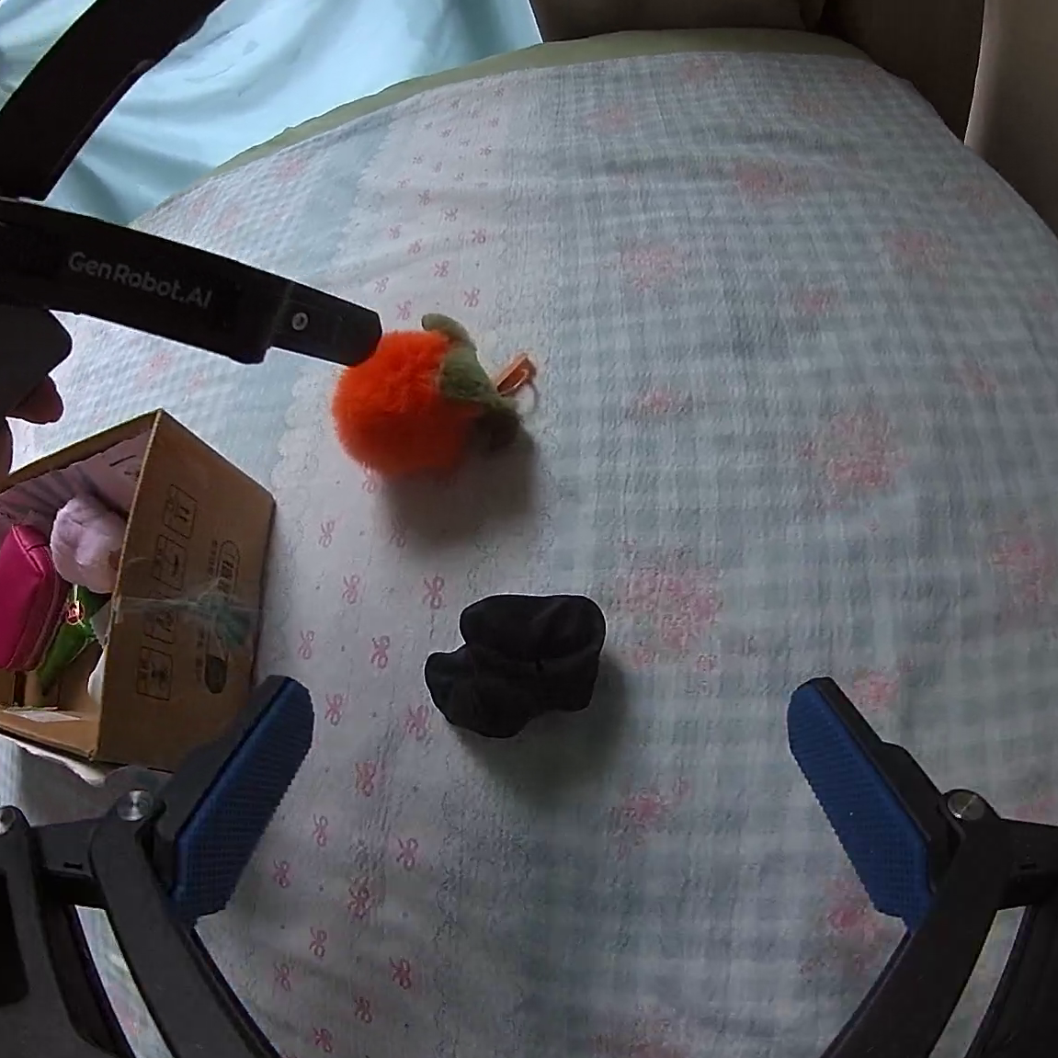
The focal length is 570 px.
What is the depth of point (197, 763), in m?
0.082
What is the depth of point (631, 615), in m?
0.231
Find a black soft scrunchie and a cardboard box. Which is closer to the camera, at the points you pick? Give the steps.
Black soft scrunchie: at (517, 662), depth ≈ 19.8 cm
Cardboard box: at (176, 592), depth ≈ 22.3 cm
Comparison: 19.8 < 22.3
Closer: black soft scrunchie
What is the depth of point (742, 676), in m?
0.209
